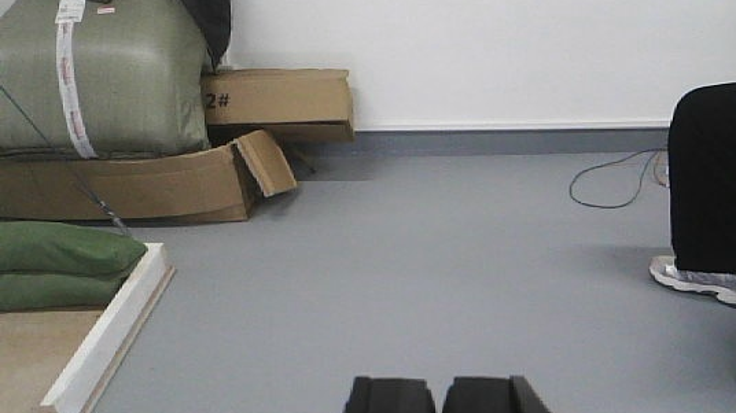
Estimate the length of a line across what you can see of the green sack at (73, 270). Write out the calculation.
Actual span ~ 20.0 cm
Edges: (73, 225), (73, 305)
Apparent span = 305 - 225 = 80 px
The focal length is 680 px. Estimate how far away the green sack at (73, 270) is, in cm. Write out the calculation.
Depth = focal length * actual span / apparent span = 680 * 20.0 / 80 = 170.0 cm
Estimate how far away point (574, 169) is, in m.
2.559
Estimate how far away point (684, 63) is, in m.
2.502
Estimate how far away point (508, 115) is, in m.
2.614
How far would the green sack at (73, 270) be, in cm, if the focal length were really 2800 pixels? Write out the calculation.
Depth = focal length * actual span / apparent span = 2800 * 20.0 / 80 = 700.0 cm
